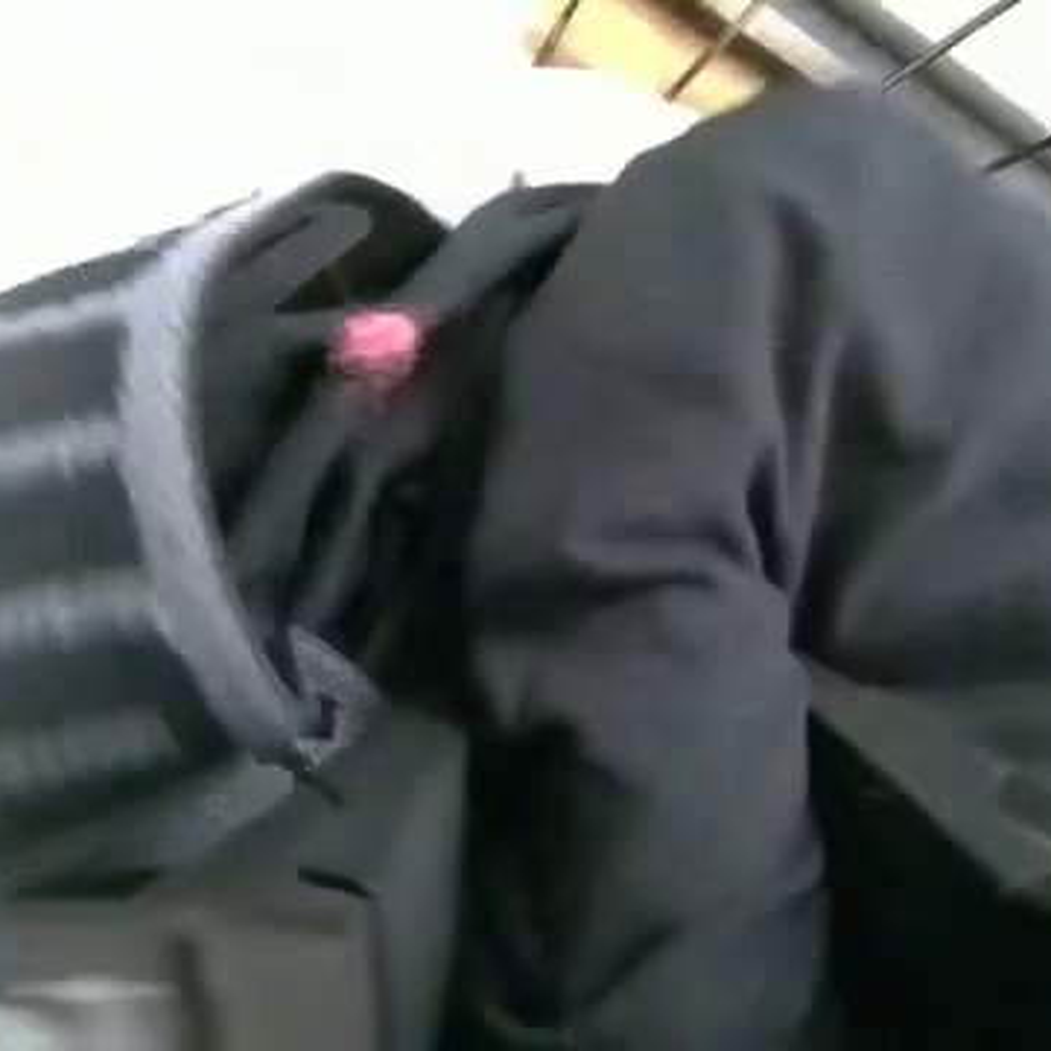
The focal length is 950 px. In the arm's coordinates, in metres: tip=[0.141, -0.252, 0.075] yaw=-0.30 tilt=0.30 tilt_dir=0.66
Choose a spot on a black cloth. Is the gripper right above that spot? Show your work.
Black cloth: at (824, 500)
Where the gripper would land: (642, 687)
Error right in the picture ≈ 0.018 m
Error up in the picture ≈ 0.021 m
Picture right, in the arm's axes = (cos(yaw), sin(yaw)) = (cos(-0.30), sin(-0.30)) = (0.955, -0.296)
Picture up, in the arm's axes = (-sin(yaw), cos(yaw)) = (0.296, 0.955)
Move = error right × picture right + error up × picture up = 0.018 × (0.955, -0.296) + 0.021 × (0.296, 0.955) = (0.023, 0.015) m
Goal = tip + move = (0.141, -0.252) + (0.023, 0.015) = (0.164, -0.237) m
Length of the move = √(0.023² + 0.015²) = 0.027 m
Lined up (within 0.02 m)? 0.027 ≥ 0.02, so no
